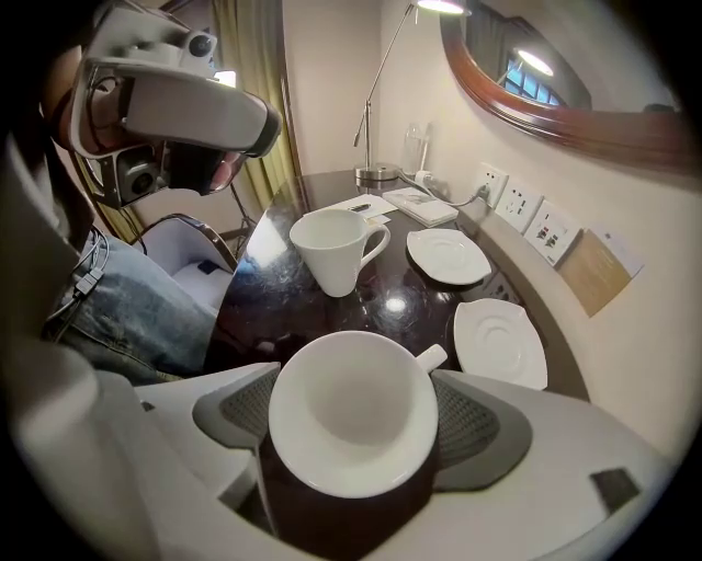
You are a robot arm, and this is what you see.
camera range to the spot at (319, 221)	19.7 cm
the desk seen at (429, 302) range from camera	21.4 cm
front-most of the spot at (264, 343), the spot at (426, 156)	the spot at (264, 343)
